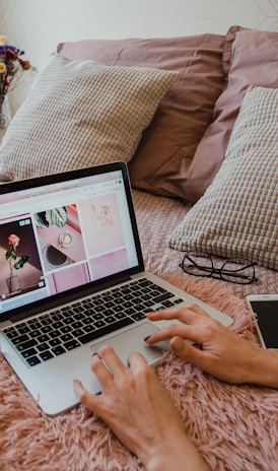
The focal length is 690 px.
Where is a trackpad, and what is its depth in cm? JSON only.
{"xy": [135, 343], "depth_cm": 98.9}
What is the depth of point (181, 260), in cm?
125.3
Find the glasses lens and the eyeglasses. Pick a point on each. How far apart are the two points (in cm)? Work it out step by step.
Glasses lens: at (238, 271), depth ≈ 120.9 cm
Eyeglasses: at (221, 271), depth ≈ 120.1 cm
Difference across the image ≈ 3.1 cm
Depth difference = 120.9 - 120.1 = 0.8 cm
Total distance = √(difference across the image² + depth difference²) = √(3.1² + 0.8²) = 3.2 cm
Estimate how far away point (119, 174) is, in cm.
115.0
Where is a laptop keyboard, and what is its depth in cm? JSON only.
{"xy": [86, 321], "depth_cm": 103.7}
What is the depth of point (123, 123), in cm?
152.7
